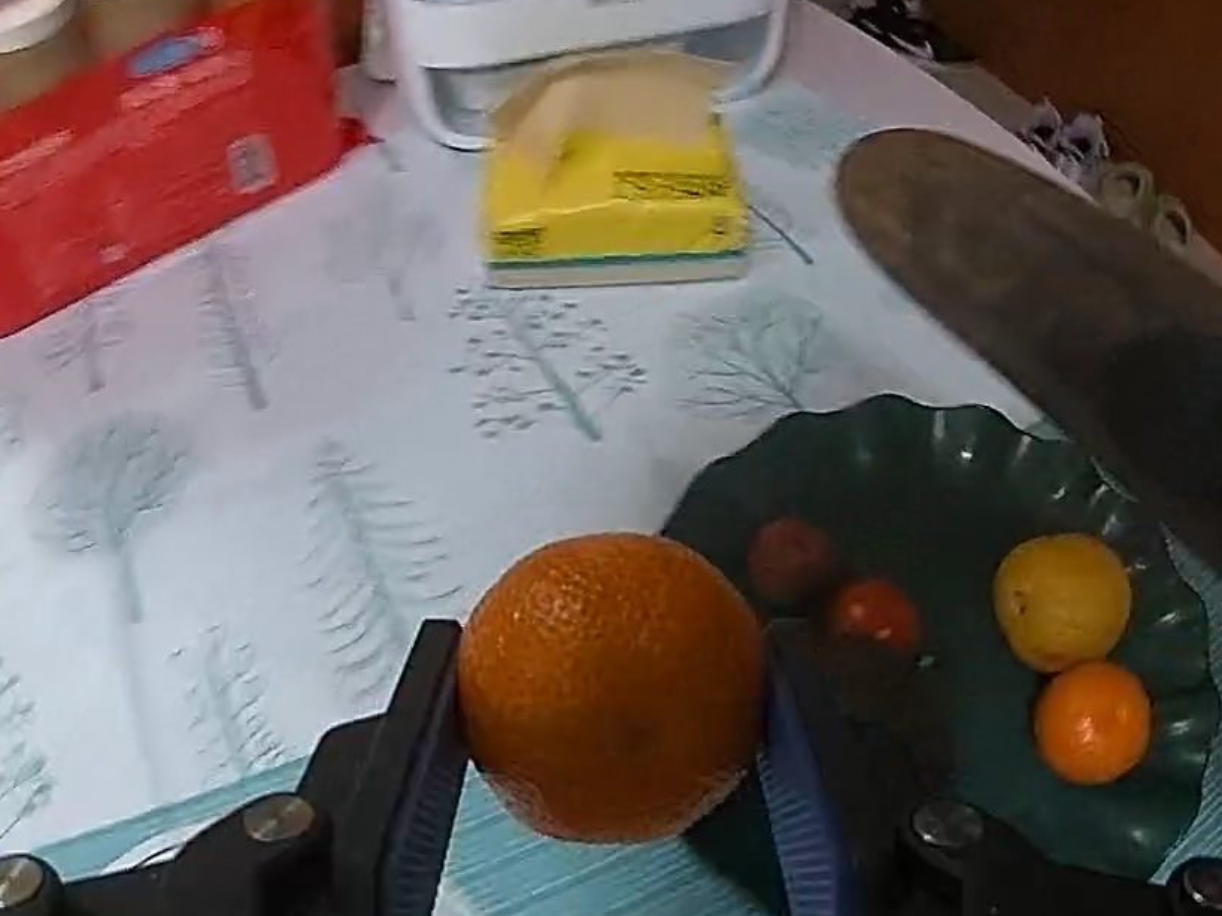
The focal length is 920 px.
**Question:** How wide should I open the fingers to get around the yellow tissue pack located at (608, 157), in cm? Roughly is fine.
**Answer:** 13 cm.

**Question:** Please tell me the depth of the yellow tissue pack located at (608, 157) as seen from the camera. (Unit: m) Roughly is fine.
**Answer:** 0.46 m.

